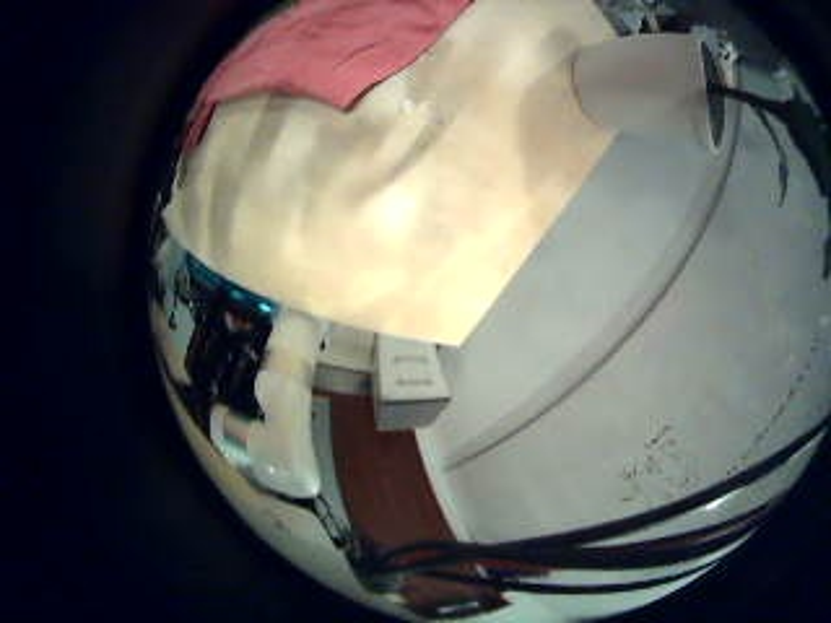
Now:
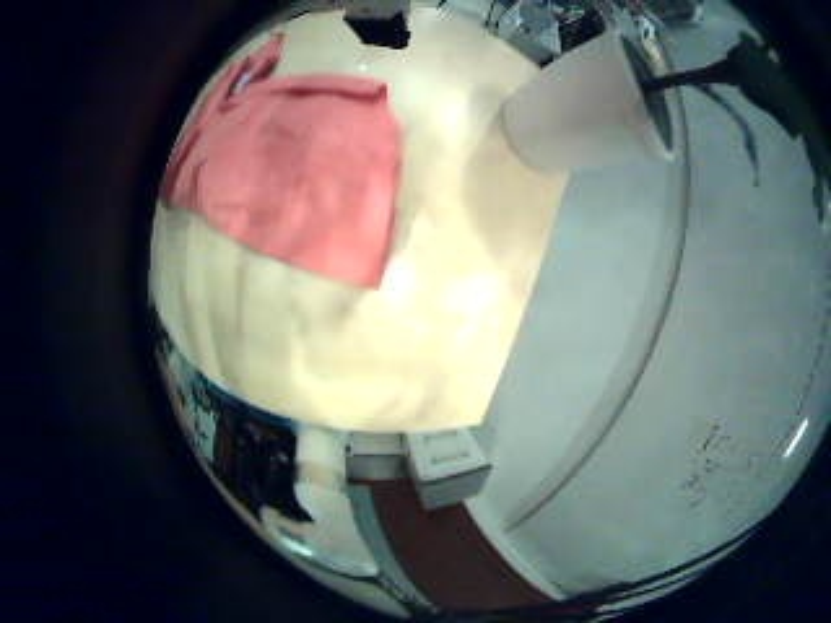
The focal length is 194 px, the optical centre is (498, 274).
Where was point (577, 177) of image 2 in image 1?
[616, 151]
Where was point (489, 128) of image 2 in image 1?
[559, 64]
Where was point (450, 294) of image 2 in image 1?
[473, 200]
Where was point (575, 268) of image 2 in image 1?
[585, 234]
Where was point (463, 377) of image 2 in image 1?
[458, 291]
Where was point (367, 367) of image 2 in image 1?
[369, 252]
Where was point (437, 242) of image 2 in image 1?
[478, 145]
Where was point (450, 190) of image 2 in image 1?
[505, 102]
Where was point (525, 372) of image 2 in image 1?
[506, 318]
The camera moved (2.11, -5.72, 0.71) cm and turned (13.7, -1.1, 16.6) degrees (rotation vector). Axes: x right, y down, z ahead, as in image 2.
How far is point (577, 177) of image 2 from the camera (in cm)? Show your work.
Match in image 1: (616, 151)
Lens distortion: too large to triangulate
Estimated depth ≈ 85.0 cm
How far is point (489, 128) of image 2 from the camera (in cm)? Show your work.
Match in image 1: (559, 64)
Lens distortion: too large to triangulate
Estimated depth ≈ 25.8 cm
